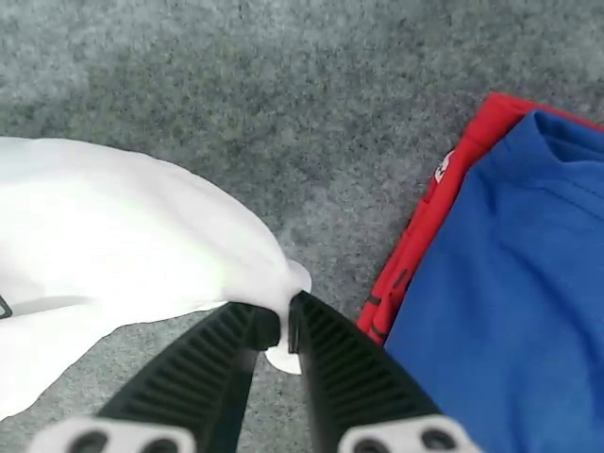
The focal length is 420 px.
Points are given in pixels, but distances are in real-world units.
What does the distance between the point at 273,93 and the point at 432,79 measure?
0.07 meters

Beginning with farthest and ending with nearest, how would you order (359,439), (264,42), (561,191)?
(264,42), (561,191), (359,439)

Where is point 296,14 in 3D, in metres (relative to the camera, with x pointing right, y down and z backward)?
(-0.006, -0.083, -0.167)

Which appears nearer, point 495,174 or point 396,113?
point 495,174

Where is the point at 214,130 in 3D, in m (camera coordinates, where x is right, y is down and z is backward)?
(-0.041, -0.041, -0.182)

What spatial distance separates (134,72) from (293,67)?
6.5cm

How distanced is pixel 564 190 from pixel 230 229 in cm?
11.5

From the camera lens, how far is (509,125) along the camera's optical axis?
0.15m

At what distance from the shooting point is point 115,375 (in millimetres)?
226

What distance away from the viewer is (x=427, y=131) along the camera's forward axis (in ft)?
0.60

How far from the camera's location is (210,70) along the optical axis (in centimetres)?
17.4

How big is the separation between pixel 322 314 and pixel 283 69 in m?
0.10

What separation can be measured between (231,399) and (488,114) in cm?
12.6

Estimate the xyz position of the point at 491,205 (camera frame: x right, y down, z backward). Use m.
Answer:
(0.067, -0.008, -0.159)

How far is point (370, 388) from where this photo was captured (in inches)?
3.56

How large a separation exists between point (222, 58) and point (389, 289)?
12.1cm

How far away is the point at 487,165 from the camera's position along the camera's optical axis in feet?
0.51

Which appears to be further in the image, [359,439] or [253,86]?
[253,86]

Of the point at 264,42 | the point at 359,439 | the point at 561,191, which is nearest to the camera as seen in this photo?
the point at 359,439

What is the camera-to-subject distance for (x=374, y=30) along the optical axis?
16.9 centimetres

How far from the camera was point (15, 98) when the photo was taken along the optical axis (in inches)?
7.03

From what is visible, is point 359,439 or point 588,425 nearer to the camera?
point 359,439

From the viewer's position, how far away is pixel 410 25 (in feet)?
0.55
